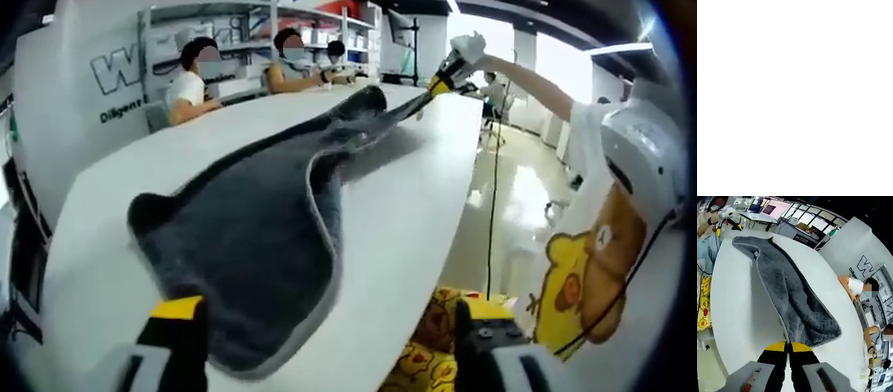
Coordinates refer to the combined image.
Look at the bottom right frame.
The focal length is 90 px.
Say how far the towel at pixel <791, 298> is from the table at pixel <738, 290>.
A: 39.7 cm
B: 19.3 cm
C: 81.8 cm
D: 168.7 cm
B
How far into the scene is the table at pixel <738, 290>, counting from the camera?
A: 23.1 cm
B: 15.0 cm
A
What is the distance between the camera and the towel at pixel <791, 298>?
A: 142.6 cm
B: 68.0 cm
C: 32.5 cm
C
